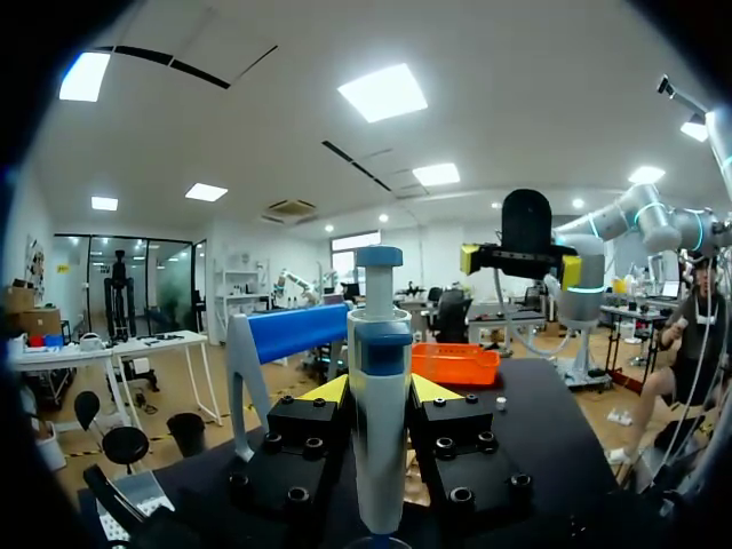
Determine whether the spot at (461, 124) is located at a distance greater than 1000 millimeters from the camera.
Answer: Yes
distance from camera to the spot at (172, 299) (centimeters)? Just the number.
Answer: 414.1
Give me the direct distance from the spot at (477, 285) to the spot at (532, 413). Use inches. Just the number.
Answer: 201.9
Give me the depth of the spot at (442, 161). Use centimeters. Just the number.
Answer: 282.4
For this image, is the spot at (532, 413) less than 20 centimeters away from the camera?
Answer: No
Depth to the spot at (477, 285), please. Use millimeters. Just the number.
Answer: 5173
